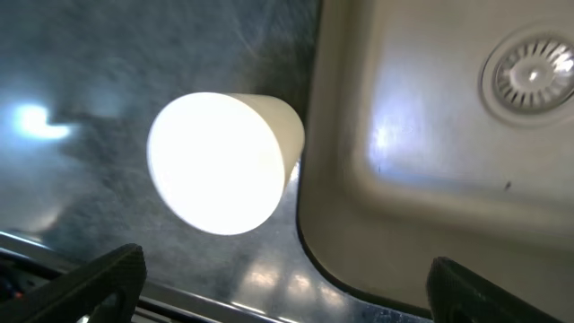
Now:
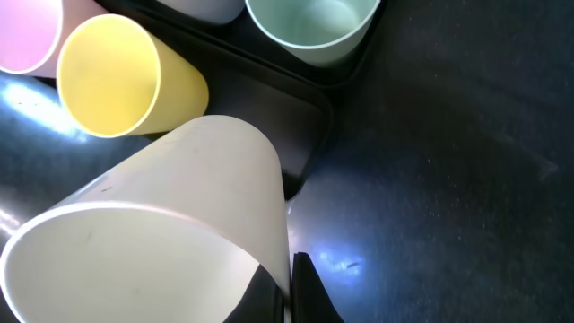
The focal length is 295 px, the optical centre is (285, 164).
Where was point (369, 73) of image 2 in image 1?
out of view
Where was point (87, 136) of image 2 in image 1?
out of view
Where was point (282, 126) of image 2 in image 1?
out of view
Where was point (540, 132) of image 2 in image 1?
out of view
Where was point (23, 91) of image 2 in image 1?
out of view
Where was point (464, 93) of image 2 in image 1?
out of view
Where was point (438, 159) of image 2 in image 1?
out of view
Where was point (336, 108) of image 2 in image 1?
out of view
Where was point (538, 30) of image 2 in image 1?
out of view
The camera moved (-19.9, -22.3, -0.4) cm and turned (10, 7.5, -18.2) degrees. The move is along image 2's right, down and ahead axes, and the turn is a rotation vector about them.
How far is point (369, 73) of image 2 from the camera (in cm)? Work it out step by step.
In image 1: out of view, so can't triangulate
Depth ≈ 22.2 cm
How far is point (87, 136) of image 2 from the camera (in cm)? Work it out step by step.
In image 1: out of view, so can't triangulate
Depth ≈ 28.2 cm
